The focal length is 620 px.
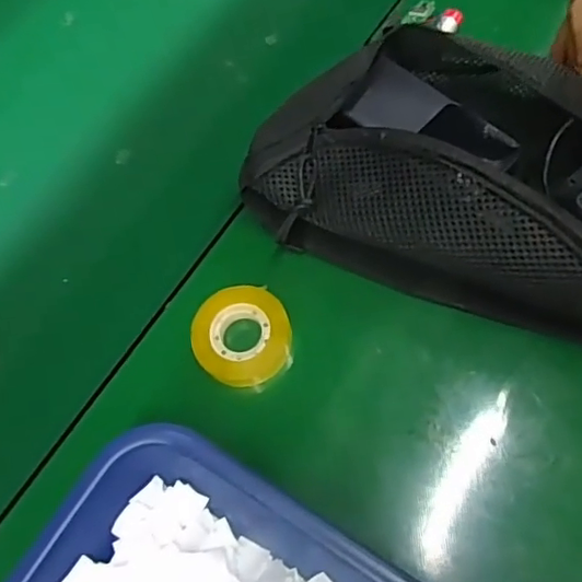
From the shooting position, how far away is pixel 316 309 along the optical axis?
0.410 meters

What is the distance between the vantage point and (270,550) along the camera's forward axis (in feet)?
1.111

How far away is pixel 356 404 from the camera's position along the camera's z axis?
0.398 m

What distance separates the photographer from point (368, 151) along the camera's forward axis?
0.369 m

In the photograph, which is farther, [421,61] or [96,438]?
[421,61]

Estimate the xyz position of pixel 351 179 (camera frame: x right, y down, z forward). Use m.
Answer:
(0.037, -0.067, 0.372)

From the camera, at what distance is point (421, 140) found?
1.169 ft

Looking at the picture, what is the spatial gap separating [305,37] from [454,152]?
0.717 feet

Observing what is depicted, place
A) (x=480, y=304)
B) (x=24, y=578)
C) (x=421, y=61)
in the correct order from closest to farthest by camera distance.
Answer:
1. (x=24, y=578)
2. (x=480, y=304)
3. (x=421, y=61)

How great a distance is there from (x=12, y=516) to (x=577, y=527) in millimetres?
315

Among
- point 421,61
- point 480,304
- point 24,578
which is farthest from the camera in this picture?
point 421,61

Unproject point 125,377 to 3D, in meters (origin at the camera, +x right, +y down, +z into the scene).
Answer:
(-0.102, 0.053, 0.394)

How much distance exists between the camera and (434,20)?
456 millimetres

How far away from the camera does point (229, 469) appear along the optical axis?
0.329 meters

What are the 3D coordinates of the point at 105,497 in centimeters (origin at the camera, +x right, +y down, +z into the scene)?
(-9.8, 10.9, 33.9)

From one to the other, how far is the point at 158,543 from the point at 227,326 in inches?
4.90

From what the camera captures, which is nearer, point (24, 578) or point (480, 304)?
point (24, 578)

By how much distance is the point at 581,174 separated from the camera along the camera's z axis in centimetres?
34.4

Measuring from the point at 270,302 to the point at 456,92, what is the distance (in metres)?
0.211

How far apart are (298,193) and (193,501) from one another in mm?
188

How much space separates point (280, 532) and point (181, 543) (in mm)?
55

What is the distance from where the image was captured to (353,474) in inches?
15.33
